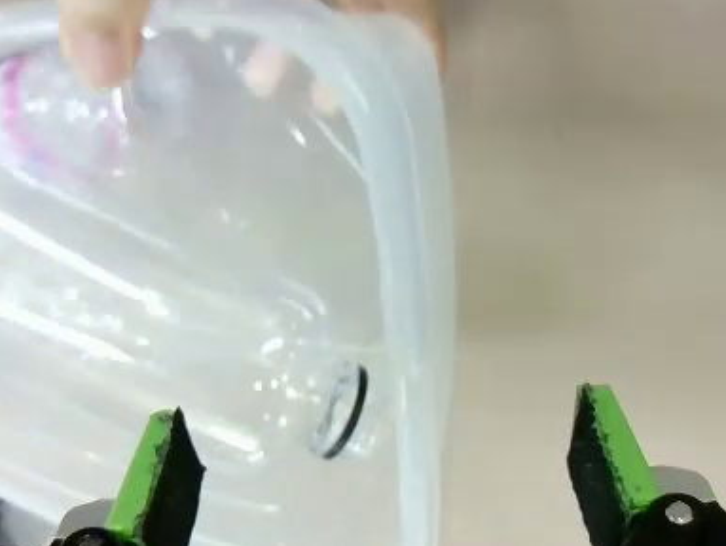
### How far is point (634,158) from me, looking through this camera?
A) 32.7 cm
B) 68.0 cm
A)

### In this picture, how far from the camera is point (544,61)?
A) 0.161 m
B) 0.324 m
B)

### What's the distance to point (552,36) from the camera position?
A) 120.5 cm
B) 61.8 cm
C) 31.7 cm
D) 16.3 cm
C)

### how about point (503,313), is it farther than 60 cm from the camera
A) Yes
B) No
B)

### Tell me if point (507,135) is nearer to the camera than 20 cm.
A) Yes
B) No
B)

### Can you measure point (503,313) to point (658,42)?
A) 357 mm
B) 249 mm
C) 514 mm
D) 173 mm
D)

